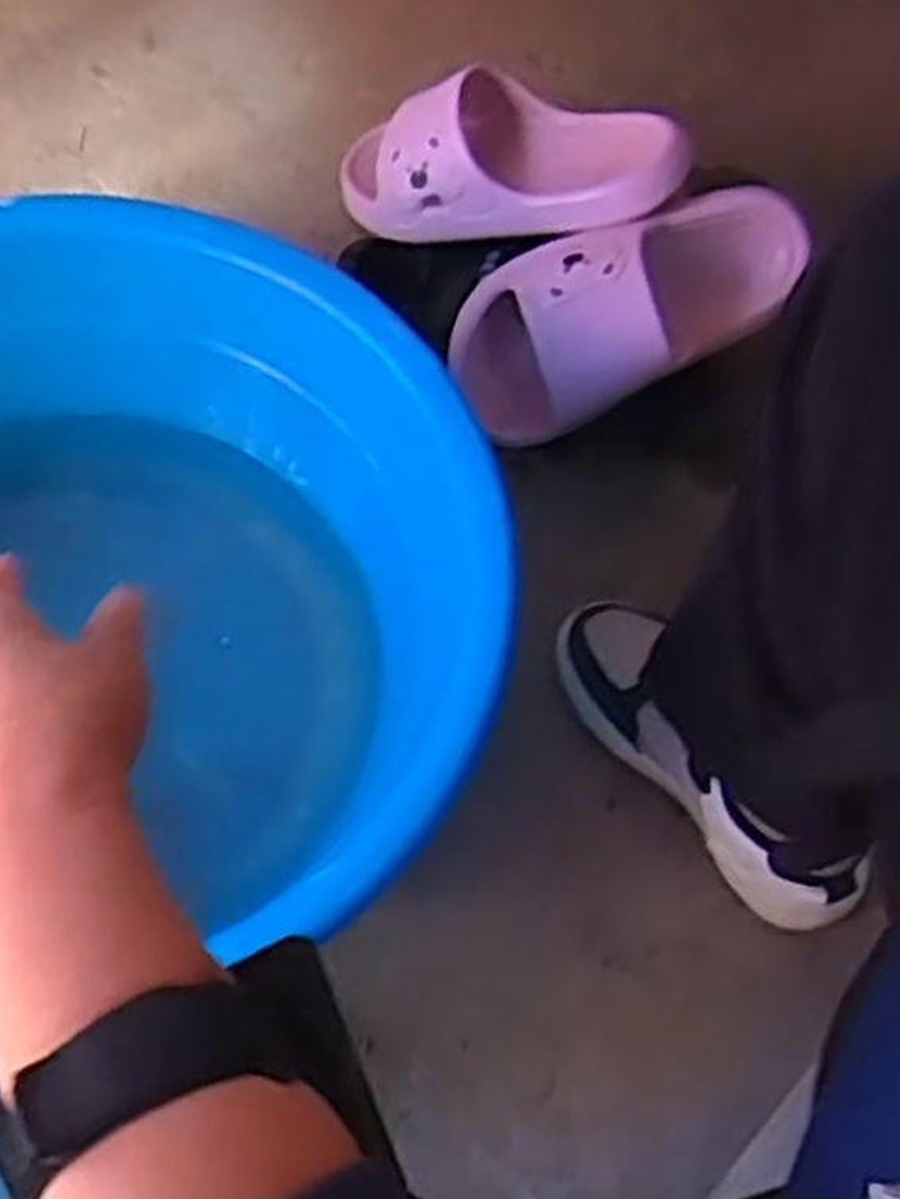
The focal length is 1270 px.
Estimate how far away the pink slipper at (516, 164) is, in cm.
85.6
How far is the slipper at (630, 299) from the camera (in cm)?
80.2
